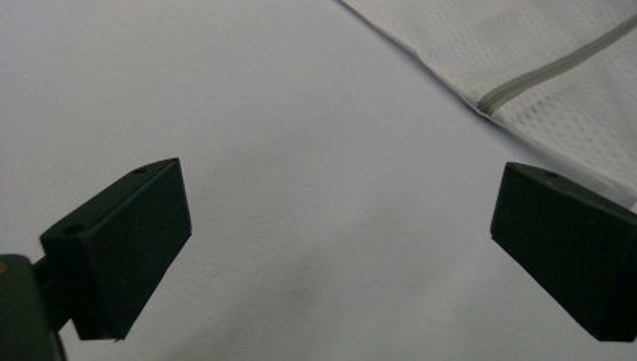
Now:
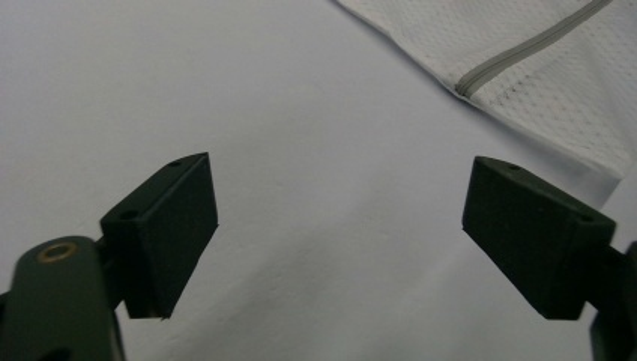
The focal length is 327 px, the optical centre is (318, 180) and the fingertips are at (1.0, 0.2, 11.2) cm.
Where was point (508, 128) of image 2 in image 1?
[528, 145]
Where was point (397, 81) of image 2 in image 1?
[421, 97]
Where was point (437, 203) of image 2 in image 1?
[458, 214]
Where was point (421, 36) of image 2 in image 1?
[445, 56]
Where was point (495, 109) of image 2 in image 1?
[515, 126]
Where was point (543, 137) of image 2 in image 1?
[562, 155]
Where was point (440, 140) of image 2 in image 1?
[462, 154]
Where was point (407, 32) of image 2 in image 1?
[432, 52]
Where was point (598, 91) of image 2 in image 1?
[616, 114]
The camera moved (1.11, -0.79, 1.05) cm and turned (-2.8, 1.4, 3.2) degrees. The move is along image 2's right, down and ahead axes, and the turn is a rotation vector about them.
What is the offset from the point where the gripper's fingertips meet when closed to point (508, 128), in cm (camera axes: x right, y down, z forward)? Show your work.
Same point in image 1: (528, 145)
Lens distortion: small
Corrected for the turn = (528, 145) rotated by (2.8, -1.4, -3.2) degrees = (516, 118)
Shift in y = 118 − 128 = -10 px
Pixels from centre = 118 − 180 = -62 px
Depth = (focal length × move down − pixels from centre × move ahead) / shift = (327 × (-0.79) − (-62) × 1.05) / (-10) = (-258.33 − (-65.1)) / (-10) = -193.23 / (-10) = 19.3 cm
Right of the camera = (x − centre x) × depth / focal length = (508 − 318) × 19.3 / 327 = 11.2 cm
Down from the camera = (y − centre y) × depth / focal length = (128 − 180) × 19.3 / 327 = -3.1 cm
From the fingertips = (right, down, depth) − fingertips = (11.2, -3.1, 19.3) − (1.0, 0.2, 11.2) = (10.2, -3.3, 8.1) cm
Between the fingers? no
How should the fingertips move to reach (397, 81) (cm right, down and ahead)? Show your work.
Same point in image 1: (421, 97)
Lens distortion: small, but there's too little parallax to triangulate reliably
Depth ≈ 20.5 cm
Right of the camera = (x − centre x) × depth / focal length = (397 − 318) × 20.5 / 327 = 5.0 cm
Down from the camera = (y − centre y) × depth / focal length = (81 − 180) × 20.5 / 327 = -6.2 cm
From the fingertips = (right, down, depth) − fingertips = (5.0, -6.2, 20.5) − (1.0, 0.2, 11.2) = (4.0, -6.4, 9.3) cm
Between the fingers? no
